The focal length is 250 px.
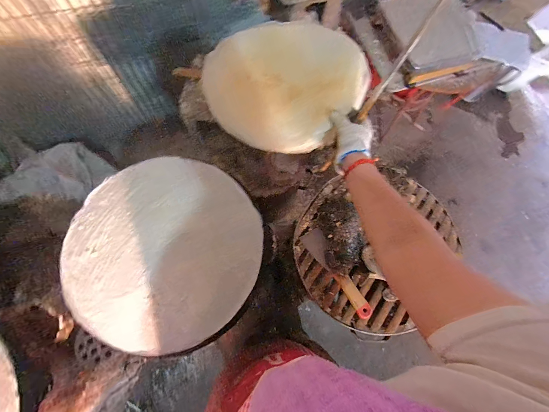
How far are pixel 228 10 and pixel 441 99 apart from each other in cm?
124.6

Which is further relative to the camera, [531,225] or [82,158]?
[531,225]

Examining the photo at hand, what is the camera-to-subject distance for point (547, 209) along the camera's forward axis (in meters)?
1.57

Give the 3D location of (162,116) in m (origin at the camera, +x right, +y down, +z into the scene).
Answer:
(-0.623, -0.494, 1.401)

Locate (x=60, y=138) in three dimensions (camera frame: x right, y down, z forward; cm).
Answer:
(-102.1, -32.0, 120.2)

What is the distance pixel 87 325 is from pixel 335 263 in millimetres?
501

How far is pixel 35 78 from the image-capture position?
1.07m

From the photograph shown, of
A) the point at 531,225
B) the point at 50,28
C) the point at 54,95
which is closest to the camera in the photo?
the point at 50,28

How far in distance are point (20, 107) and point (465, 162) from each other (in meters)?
2.32

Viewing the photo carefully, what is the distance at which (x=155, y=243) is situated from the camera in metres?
0.49

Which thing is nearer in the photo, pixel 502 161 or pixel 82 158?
pixel 82 158

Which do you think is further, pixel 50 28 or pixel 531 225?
pixel 531 225

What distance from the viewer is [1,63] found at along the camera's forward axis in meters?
1.00

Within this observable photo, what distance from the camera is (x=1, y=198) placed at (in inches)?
43.67

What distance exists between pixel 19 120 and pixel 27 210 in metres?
0.41

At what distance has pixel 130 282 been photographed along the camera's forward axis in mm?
471

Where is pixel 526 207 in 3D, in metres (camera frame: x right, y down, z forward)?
(1.519, 0.009, 1.523)

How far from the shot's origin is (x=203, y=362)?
118.1 cm

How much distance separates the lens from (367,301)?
56.0 cm

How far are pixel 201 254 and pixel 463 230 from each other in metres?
1.66

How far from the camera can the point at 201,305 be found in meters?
0.47

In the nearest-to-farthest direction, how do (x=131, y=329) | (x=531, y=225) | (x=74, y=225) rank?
(x=131, y=329) < (x=74, y=225) < (x=531, y=225)

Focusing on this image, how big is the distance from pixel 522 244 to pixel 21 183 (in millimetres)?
2651
